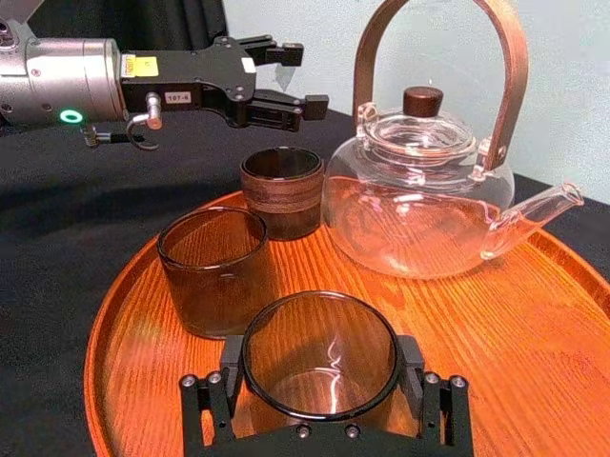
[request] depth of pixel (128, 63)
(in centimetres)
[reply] The camera is 27.2 cm from pixel (128, 63).
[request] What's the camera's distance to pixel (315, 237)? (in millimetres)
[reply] Approximately 325 mm.
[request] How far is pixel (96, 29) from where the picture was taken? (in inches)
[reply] Approximately 30.6 in.
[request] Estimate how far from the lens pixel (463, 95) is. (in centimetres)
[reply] Looks like 45.6 cm.
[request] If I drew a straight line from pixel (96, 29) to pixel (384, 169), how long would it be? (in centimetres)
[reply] Somewhere around 81.5 cm.
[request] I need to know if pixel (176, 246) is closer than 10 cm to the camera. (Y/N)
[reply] N
